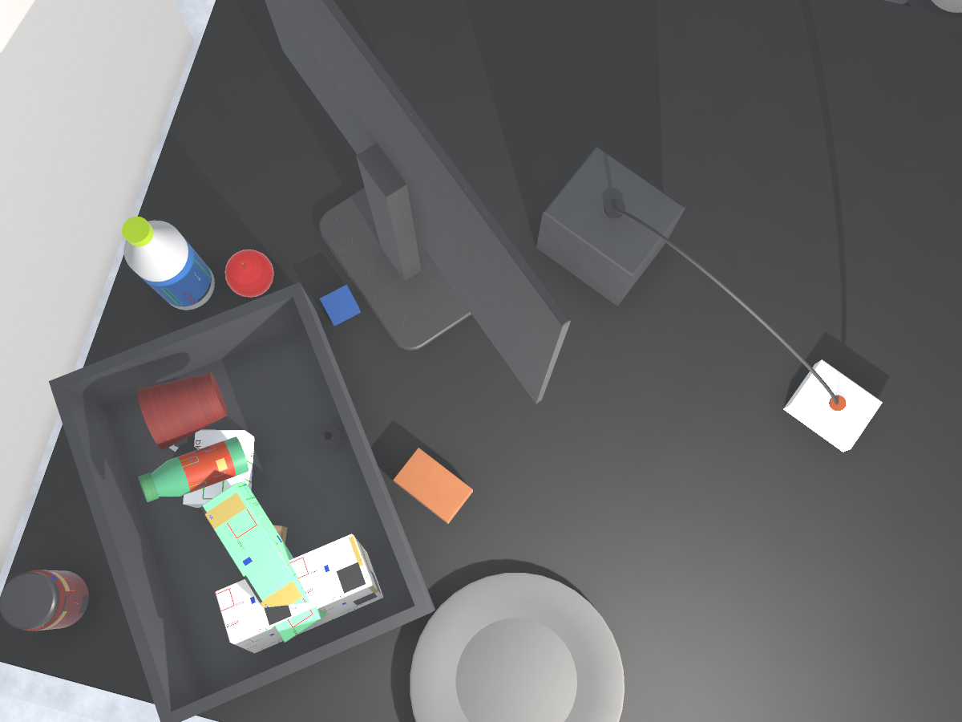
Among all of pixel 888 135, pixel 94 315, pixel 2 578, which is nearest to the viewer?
pixel 888 135

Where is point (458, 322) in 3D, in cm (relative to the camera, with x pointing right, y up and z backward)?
(-2.8, 4.9, -120.8)

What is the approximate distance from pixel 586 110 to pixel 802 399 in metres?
0.474

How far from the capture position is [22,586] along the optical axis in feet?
3.425

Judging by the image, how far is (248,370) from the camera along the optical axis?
119.5 centimetres

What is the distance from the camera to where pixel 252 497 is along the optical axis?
1074 mm

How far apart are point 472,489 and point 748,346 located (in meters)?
0.396

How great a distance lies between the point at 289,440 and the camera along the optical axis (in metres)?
1.175

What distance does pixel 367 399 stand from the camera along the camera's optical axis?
119.1 cm

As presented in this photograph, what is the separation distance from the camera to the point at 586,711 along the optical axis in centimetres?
109.9

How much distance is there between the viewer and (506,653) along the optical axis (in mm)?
1119

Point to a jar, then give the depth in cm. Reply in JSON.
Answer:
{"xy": [44, 600], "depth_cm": 104.1}

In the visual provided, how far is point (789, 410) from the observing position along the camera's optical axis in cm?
117.9

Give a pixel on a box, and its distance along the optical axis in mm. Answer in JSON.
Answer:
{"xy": [260, 554], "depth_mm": 1041}

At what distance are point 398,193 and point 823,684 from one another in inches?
29.44

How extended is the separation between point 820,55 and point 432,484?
78.7 cm

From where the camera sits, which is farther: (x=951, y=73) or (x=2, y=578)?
(x=2, y=578)

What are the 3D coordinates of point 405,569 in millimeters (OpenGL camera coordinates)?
(-82, -225, -1026)

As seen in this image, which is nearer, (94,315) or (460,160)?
(460,160)
